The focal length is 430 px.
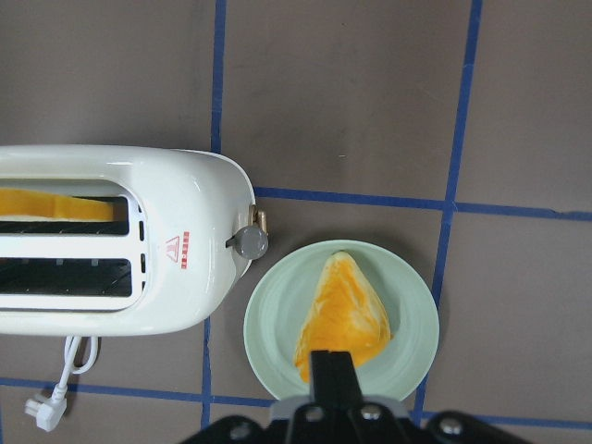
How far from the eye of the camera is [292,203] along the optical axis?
0.443 metres

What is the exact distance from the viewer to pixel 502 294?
1.498 feet

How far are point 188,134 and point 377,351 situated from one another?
0.289 metres

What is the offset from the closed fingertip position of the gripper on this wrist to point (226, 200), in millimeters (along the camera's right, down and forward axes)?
(-63, -73, 138)

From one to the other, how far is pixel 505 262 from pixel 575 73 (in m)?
0.197

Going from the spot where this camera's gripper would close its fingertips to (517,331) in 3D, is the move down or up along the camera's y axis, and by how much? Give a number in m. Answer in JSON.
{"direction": "down", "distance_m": 0.063}

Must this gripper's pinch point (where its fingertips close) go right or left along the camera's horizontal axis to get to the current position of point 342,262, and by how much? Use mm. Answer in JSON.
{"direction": "right", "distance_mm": 30}

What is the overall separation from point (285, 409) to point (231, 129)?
32.9cm

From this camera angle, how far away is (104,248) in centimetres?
28.7

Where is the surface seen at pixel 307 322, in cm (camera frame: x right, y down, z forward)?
(0.6, 10.4, 42.9)

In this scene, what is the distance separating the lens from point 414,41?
41.0 centimetres

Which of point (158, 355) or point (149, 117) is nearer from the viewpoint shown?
point (149, 117)

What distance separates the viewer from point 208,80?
421mm

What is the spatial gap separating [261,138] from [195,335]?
0.747ft

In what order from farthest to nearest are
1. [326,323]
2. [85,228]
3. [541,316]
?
[541,316] → [326,323] → [85,228]

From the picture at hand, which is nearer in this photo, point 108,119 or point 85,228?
point 85,228

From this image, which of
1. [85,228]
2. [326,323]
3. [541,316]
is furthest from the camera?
[541,316]

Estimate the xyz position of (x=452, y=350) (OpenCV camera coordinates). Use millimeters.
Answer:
(166, 144, 470)

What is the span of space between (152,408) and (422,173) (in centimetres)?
40.1

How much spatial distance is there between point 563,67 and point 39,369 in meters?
0.644

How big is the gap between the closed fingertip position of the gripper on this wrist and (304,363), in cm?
28.5

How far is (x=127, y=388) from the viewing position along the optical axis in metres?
0.488

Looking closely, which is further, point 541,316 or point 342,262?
point 541,316

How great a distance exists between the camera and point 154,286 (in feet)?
0.936

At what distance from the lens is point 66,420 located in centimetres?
49.8

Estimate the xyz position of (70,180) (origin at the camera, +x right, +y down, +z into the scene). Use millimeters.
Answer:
(-153, -25, 282)

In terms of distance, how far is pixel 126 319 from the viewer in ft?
0.949
